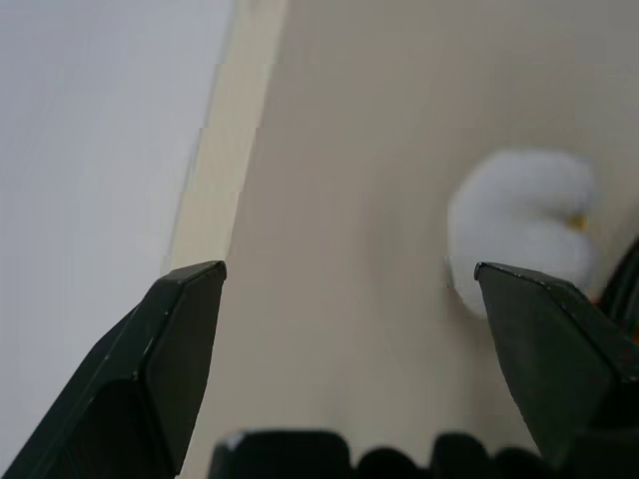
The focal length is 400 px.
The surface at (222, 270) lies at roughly 0.10 m from the camera.
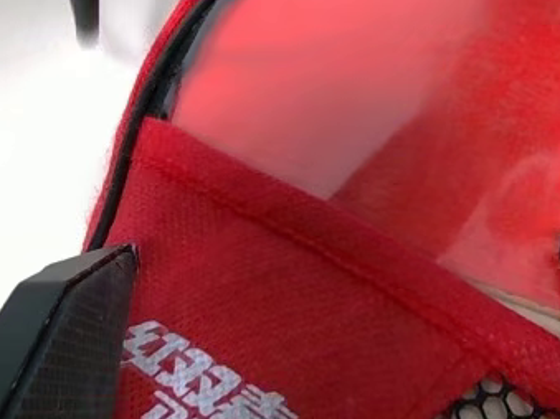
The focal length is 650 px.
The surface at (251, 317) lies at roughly 0.10 m from the camera.
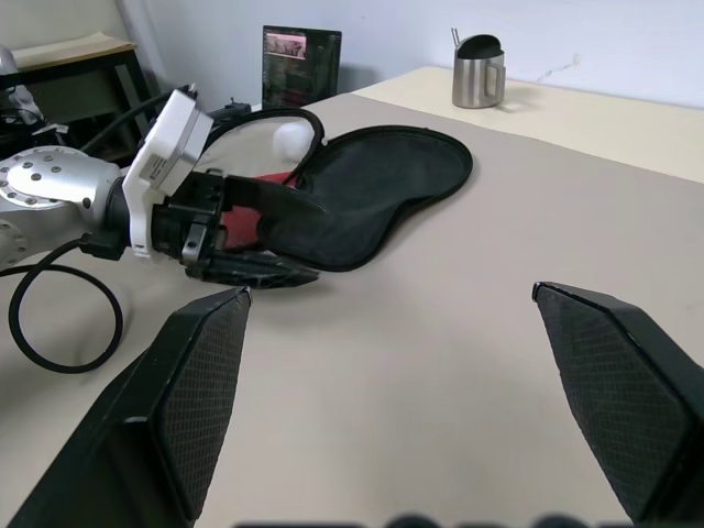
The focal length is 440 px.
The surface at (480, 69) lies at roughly 0.60 m from the camera.
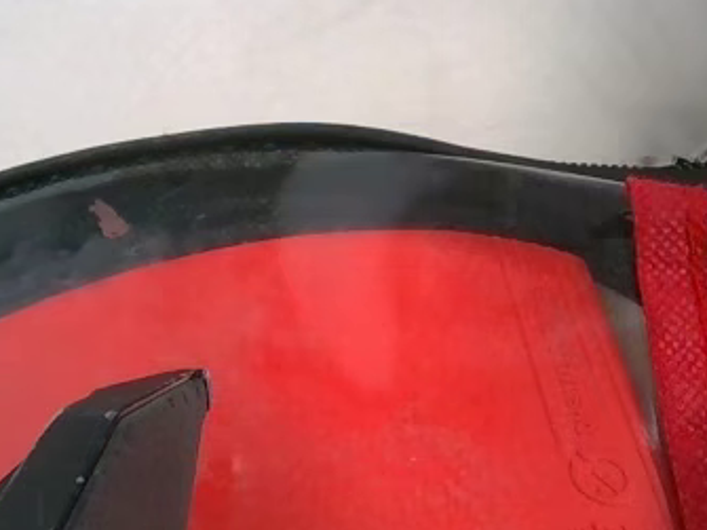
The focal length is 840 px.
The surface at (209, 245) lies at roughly 0.14 m from the camera.
